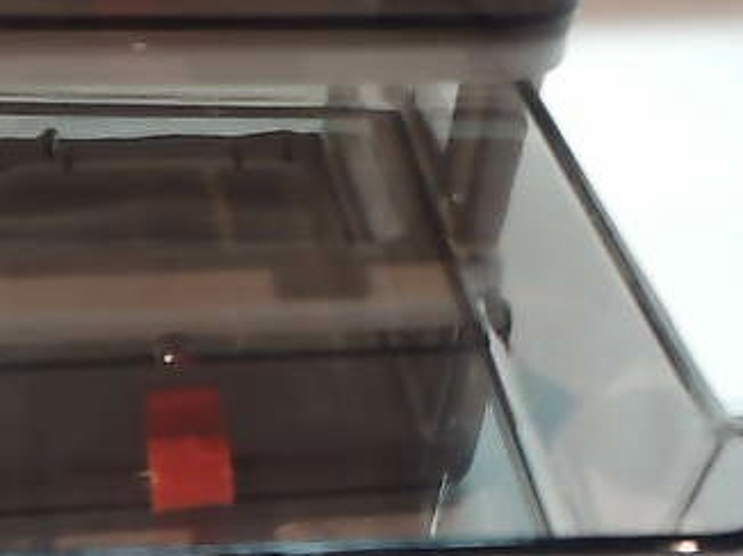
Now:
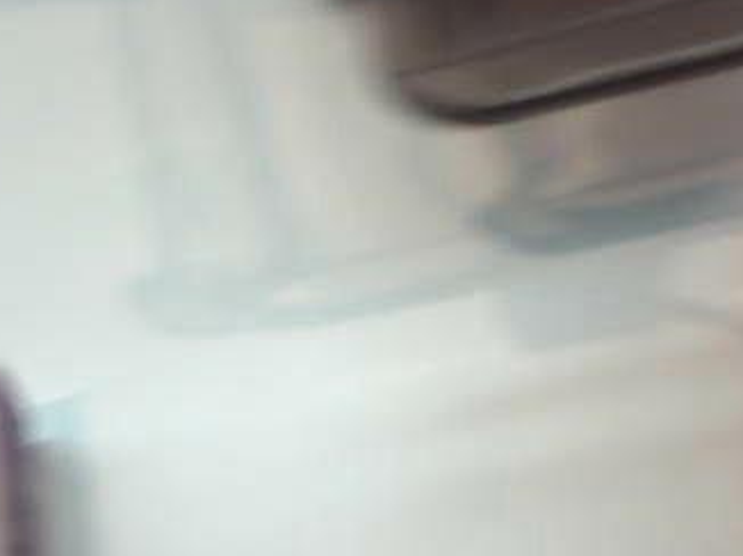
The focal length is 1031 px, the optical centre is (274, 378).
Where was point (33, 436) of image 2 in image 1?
out of view
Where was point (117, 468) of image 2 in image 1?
out of view
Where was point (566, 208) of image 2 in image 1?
out of view
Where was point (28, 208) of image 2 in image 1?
out of view
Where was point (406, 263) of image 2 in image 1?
out of view
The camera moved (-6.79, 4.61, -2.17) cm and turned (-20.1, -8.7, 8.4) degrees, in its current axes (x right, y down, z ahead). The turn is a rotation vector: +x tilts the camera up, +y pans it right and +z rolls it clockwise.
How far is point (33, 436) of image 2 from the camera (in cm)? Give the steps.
Same point in image 1: out of view, so can't triangulate
Depth ≈ 20.4 cm
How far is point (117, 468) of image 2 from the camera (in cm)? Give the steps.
Same point in image 1: out of view, so can't triangulate
Depth ≈ 19.8 cm
